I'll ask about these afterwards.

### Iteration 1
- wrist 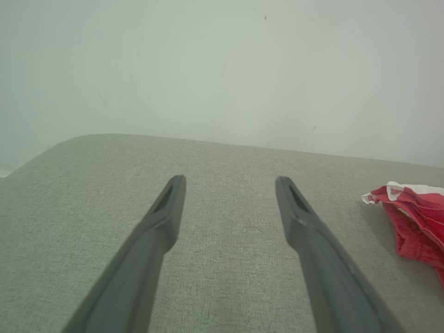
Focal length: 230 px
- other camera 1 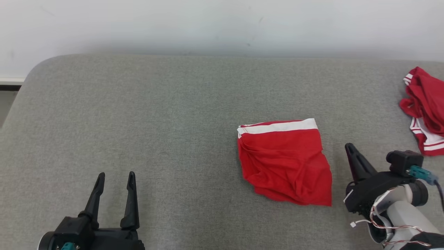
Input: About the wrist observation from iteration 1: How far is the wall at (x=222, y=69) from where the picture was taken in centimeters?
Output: It's roughly 56.8 cm from the lens.
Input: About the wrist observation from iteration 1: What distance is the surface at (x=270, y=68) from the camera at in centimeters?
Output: 56.3 cm or so.

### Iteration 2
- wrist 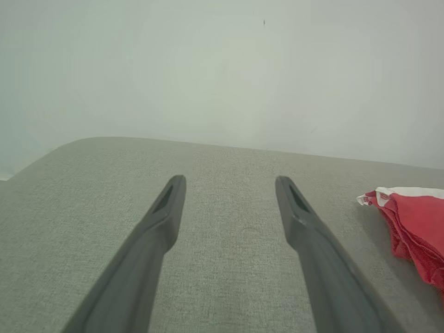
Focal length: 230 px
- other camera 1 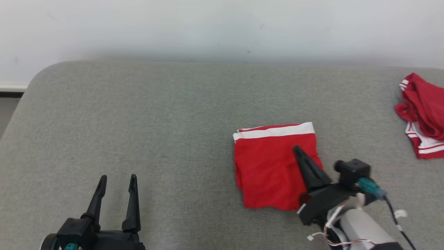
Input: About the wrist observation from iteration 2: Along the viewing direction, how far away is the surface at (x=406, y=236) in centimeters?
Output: Close to 21.8 cm.
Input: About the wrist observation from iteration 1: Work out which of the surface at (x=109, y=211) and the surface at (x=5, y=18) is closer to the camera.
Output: The surface at (x=109, y=211) is in front.
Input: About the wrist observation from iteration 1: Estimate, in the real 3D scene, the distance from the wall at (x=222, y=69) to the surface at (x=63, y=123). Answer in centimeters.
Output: My estimate is 48.1 cm.
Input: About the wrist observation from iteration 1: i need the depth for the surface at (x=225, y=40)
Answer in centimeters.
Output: That's 53.8 cm.
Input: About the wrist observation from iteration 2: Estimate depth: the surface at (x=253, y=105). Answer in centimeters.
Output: 61.0 cm from the camera.
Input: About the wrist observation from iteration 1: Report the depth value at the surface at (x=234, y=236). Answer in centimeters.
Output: About 23.9 cm.
